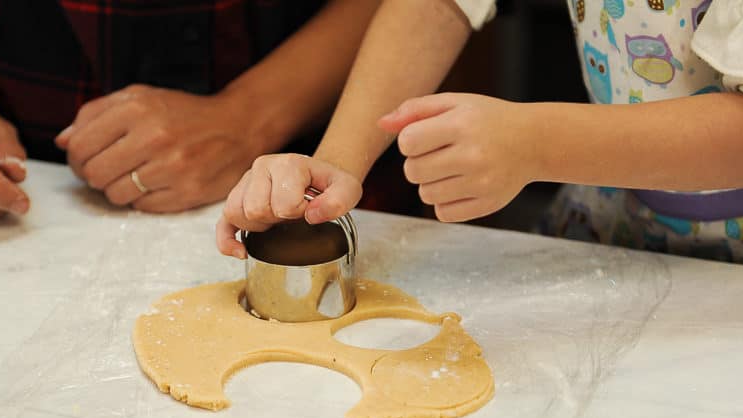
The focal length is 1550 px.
Q: Edge to edge, how wide is the metal cookie cutter at (301,269)?
A: 5.8cm.
Q: What's the z-distance of the metal cookie cutter at (301,269) from the camera?
A: 82.0cm.
